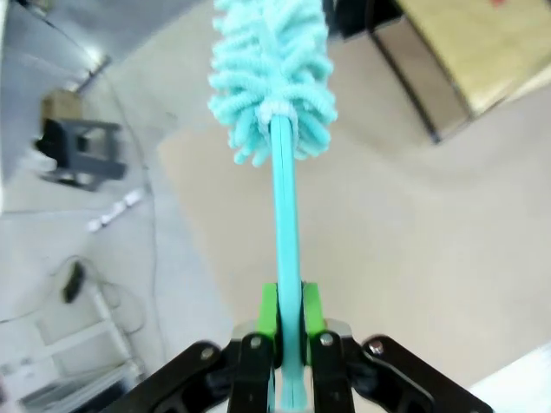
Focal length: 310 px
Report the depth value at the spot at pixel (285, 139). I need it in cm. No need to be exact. Roughly 13 centimetres.
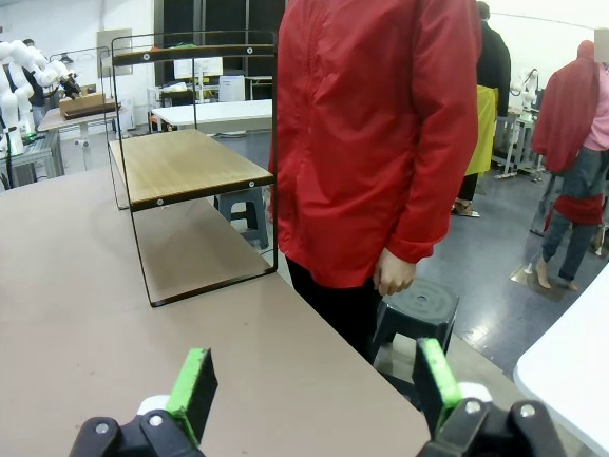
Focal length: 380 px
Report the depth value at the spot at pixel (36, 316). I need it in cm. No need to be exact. Roughly 46 centimetres.
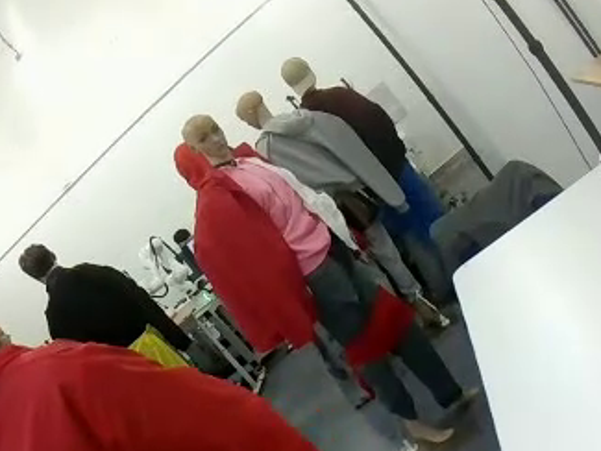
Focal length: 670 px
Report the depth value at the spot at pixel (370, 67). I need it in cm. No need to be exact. Roughly 464 centimetres.
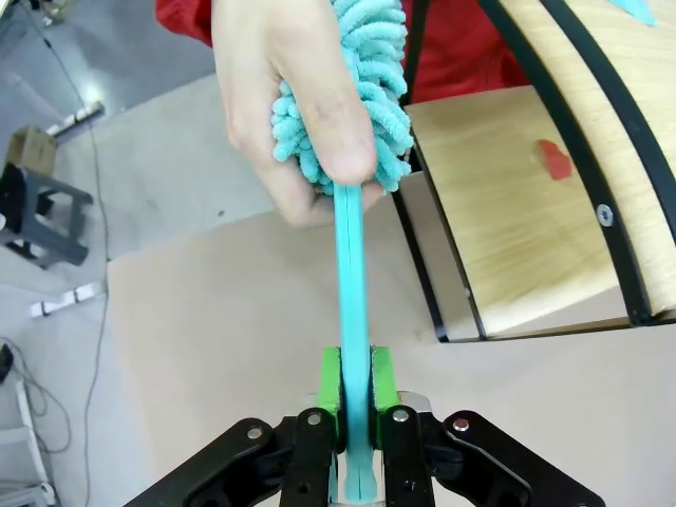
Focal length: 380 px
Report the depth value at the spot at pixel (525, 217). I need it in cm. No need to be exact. Roughly 28 centimetres.
